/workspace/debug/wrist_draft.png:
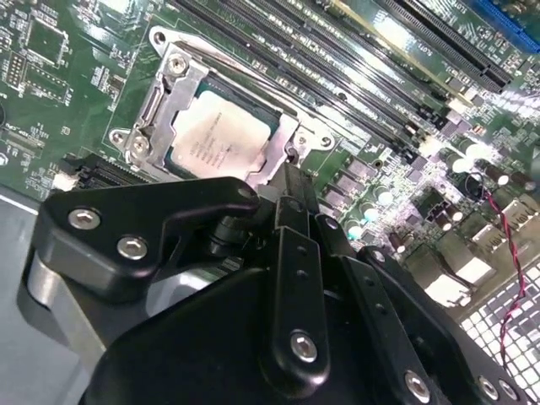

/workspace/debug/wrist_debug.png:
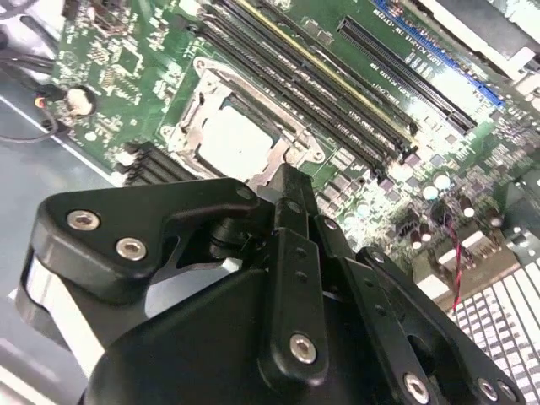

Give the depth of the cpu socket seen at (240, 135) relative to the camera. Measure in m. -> Approximately 0.218 m
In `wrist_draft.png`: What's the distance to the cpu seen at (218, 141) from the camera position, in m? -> Approximately 0.170 m
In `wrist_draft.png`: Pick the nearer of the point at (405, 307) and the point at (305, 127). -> The point at (405, 307)
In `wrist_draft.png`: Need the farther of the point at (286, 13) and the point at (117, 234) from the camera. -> The point at (286, 13)
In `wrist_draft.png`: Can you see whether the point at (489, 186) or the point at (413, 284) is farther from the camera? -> The point at (489, 186)
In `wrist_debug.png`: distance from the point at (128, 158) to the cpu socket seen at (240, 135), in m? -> Approximately 0.087 m
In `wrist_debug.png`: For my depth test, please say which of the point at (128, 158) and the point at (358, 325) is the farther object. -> The point at (128, 158)
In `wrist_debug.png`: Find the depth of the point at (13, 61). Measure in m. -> Approximately 0.261 m
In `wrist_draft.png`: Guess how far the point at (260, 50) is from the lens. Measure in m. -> Approximately 0.155 m
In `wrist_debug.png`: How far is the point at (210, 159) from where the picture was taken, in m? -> Approximately 0.233 m
